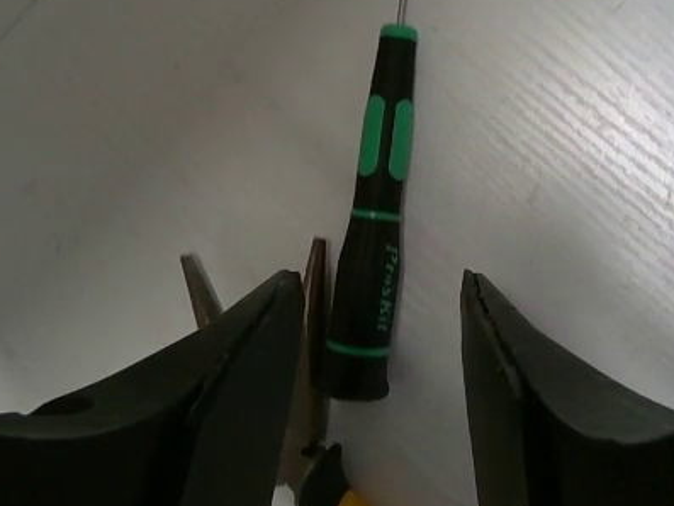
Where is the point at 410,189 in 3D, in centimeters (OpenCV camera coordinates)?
(2.0, -1.7, 17.9)

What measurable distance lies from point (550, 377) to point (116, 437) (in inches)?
2.14

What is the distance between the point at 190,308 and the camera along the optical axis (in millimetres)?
204

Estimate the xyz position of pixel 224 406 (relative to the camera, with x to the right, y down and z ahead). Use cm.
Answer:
(-1.5, 2.0, 9.2)

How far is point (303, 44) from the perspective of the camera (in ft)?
0.613

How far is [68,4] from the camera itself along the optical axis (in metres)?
0.213

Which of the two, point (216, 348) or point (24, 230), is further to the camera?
point (24, 230)

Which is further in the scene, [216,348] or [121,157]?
[121,157]

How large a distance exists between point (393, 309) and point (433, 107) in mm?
55

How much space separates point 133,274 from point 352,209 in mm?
73

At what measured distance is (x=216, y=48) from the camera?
7.71 inches

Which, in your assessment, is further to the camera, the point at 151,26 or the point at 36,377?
the point at 36,377

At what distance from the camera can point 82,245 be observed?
21.6cm

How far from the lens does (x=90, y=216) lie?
0.702 ft

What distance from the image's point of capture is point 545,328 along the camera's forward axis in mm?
169

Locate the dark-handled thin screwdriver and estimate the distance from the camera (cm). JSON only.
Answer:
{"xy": [374, 224], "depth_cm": 17.2}

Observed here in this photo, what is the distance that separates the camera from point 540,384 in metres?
0.084

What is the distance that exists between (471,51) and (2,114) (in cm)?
15.2
